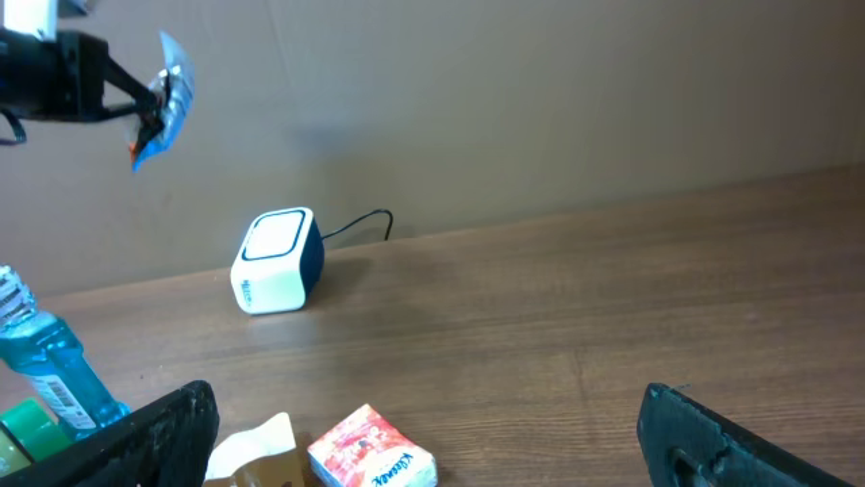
The green-lidded jar: lateral and vertical shift needed to align the TCP? Reply in plain English. For the TCP to aim directly at the green-lidded jar, the required in-plane correction is 297 millimetres left and 198 millimetres down.
Is my hand nearer to the blue liquid bottle or to the white barcode scanner? Reply in plain English. The jaws are nearer to one of the blue liquid bottle and the white barcode scanner, namely the blue liquid bottle.
How far does the hand need to go straight ahead to be even with the green-lidded jar? Reply in plain English. The green-lidded jar lies ahead of the gripper tips, along the gripper axis, by 162 millimetres.
